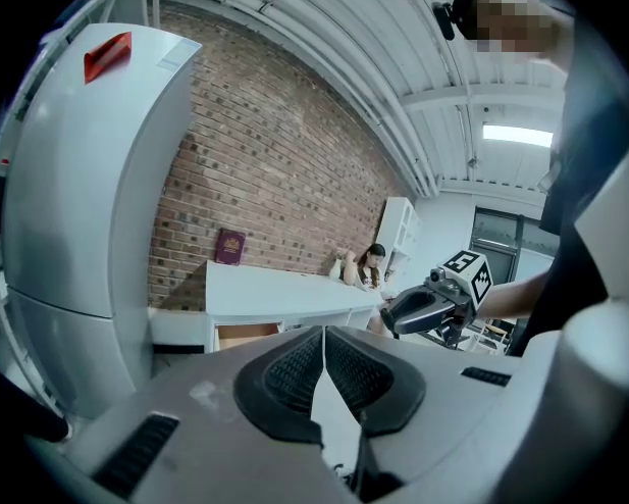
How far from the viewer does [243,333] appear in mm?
635

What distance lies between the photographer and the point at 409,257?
2.234 m

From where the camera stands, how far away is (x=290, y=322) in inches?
50.27

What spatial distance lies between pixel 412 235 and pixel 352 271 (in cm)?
140.0

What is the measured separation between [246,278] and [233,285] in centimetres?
15.3

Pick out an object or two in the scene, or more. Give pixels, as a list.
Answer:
- fridge (84,216)

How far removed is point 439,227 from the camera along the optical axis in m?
2.313

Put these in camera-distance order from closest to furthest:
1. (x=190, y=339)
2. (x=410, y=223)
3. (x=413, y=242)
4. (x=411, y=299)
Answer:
1. (x=411, y=299)
2. (x=190, y=339)
3. (x=410, y=223)
4. (x=413, y=242)

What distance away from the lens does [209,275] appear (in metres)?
0.683

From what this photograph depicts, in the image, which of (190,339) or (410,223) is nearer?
(190,339)

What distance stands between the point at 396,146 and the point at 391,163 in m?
0.323

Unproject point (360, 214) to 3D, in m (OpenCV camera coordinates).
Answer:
(0.526, -0.430, 1.700)

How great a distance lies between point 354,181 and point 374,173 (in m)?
0.429

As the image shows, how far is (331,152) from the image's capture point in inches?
49.71

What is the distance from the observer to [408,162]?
186.4cm

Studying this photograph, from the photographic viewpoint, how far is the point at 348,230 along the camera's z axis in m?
1.630

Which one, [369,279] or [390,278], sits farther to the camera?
[390,278]

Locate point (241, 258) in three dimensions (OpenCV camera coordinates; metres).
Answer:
(-0.513, 0.046, 1.024)
